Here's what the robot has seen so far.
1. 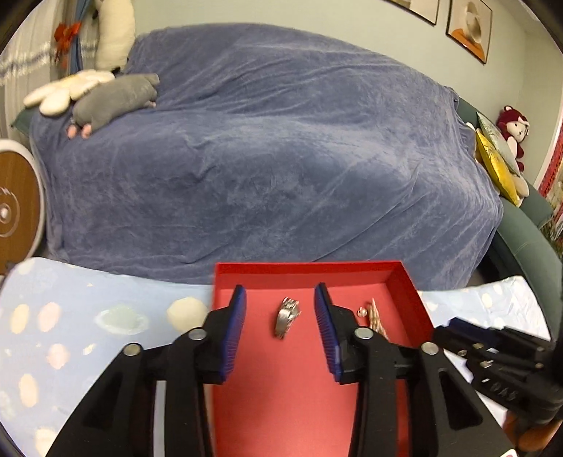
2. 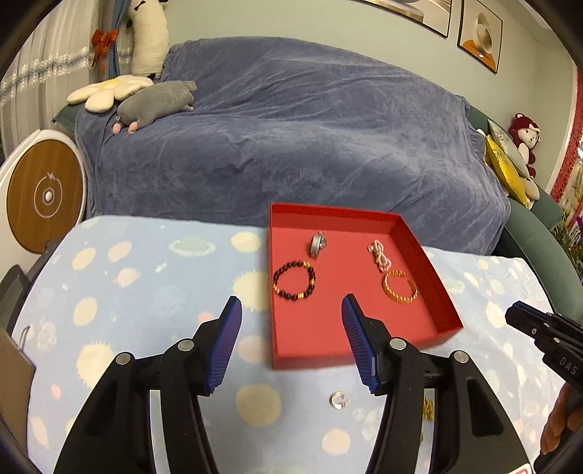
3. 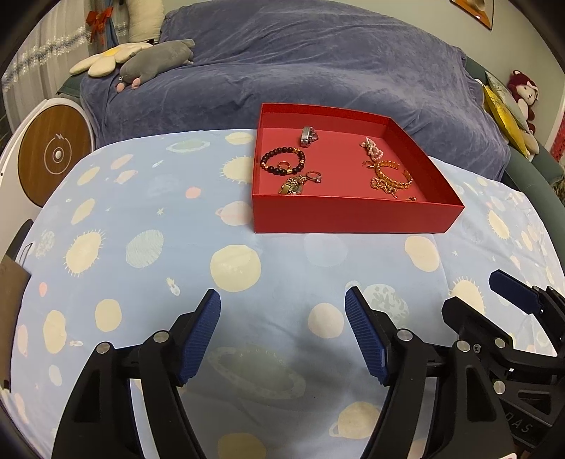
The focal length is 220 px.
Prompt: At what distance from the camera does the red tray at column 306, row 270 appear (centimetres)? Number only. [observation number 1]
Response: 25.7

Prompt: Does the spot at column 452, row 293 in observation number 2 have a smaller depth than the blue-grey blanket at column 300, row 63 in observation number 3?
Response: Yes.

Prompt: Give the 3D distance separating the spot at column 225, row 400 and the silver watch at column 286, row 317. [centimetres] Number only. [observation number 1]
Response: 10.9

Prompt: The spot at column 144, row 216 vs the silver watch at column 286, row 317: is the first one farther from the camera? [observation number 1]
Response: Yes.

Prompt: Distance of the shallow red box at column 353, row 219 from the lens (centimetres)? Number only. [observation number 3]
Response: 20.1

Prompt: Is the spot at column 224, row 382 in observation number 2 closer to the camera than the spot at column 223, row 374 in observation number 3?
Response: No.

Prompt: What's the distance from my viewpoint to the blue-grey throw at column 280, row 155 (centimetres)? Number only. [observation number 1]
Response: 63.1

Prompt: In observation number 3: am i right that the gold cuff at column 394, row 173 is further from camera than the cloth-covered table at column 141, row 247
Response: Yes.

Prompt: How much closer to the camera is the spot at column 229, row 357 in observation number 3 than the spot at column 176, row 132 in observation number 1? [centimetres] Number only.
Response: 48.0

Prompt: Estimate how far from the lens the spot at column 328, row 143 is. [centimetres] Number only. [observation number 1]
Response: 69.6

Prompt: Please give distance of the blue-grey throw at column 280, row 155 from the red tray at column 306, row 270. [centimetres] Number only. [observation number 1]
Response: 45.6

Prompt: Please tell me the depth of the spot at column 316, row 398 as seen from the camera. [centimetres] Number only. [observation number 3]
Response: 12.6

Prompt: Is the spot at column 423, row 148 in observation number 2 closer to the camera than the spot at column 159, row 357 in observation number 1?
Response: No.

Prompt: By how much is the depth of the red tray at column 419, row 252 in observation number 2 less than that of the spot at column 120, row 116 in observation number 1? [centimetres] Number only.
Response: 34.4

